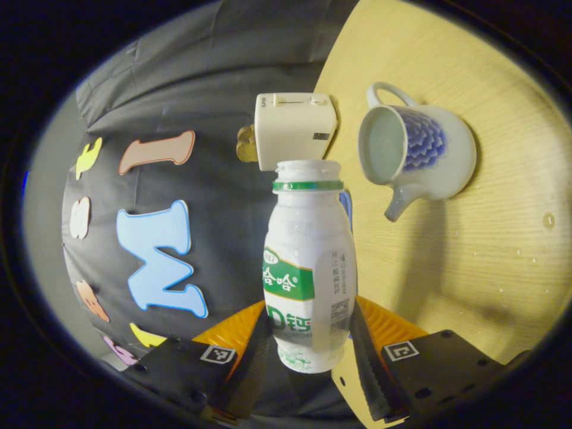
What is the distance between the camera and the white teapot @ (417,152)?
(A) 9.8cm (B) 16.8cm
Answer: (A) 9.8cm
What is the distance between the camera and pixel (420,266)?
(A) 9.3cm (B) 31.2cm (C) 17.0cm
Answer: (C) 17.0cm
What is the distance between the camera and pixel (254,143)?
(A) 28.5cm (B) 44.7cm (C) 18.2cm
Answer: (B) 44.7cm
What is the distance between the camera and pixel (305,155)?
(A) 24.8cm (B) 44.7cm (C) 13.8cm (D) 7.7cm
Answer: (B) 44.7cm
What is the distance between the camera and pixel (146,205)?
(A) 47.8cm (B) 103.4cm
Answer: (A) 47.8cm
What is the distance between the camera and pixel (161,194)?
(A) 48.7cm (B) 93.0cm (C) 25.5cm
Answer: (A) 48.7cm
